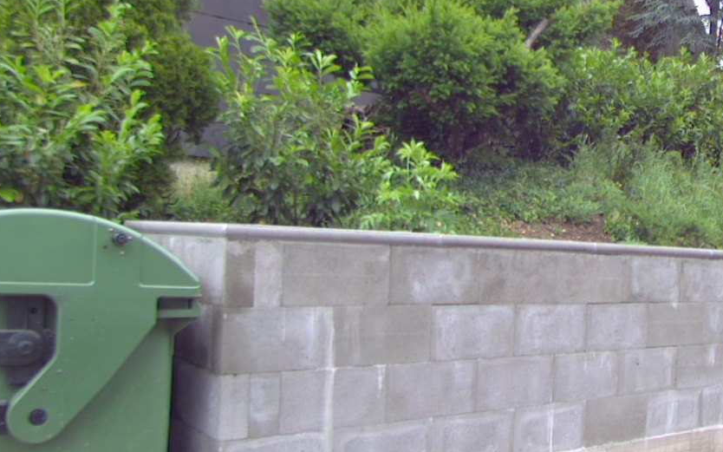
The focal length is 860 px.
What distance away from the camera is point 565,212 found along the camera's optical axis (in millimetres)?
6881

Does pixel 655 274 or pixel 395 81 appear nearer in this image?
pixel 655 274

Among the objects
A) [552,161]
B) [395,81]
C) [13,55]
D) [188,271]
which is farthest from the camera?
[552,161]

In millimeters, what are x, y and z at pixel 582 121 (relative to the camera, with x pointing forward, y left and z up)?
(9218, -2424, 1104)

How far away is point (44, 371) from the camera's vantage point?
3.05 m

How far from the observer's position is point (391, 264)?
12.6 ft

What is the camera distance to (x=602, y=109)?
9319 millimetres

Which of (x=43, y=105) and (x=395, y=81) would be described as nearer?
(x=43, y=105)

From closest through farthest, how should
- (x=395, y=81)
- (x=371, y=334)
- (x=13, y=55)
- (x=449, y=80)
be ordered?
(x=371, y=334) < (x=13, y=55) < (x=449, y=80) < (x=395, y=81)

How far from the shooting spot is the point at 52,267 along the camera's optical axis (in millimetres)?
3077

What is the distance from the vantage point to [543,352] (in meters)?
4.27

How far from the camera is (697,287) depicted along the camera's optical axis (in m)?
4.87

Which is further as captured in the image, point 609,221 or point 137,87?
point 609,221

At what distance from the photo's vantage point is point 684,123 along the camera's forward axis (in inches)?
421

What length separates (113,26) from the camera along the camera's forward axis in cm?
506

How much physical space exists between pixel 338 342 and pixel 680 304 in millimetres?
2223

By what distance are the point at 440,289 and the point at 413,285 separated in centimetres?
16

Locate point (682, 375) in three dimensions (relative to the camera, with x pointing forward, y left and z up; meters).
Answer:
(4.81, -1.89, -0.84)

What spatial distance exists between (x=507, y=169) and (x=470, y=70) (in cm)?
159

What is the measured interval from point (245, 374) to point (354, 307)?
0.52m

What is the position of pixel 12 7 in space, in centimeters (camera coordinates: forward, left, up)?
(500, 177, 109)

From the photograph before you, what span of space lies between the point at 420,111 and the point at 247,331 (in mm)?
3809

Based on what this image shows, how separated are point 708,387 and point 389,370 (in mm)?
2279
